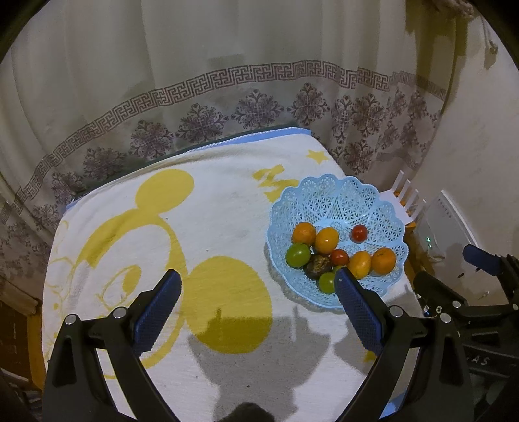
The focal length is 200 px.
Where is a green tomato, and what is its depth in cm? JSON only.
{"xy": [298, 255], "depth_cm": 25.9}
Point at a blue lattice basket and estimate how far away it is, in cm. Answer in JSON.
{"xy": [325, 201], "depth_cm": 33.2}
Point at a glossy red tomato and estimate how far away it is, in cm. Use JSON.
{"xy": [359, 232], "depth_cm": 28.8}
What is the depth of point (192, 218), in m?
0.361
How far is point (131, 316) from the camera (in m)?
0.066
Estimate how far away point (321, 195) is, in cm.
33.0
